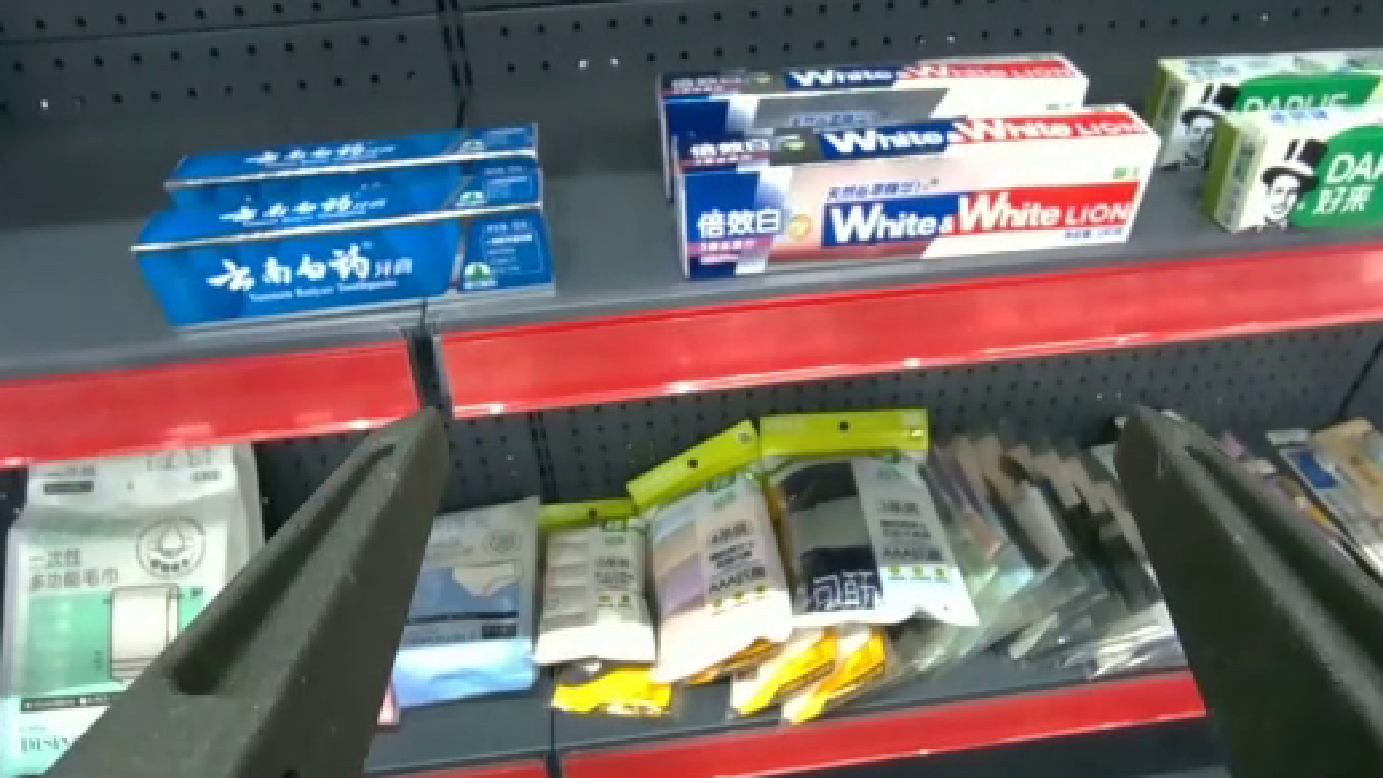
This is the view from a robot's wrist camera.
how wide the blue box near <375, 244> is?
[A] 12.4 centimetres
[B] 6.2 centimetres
B

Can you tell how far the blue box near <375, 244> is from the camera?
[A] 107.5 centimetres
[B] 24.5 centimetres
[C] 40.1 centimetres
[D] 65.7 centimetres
C

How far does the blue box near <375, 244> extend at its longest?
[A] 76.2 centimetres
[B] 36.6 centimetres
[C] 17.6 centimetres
C

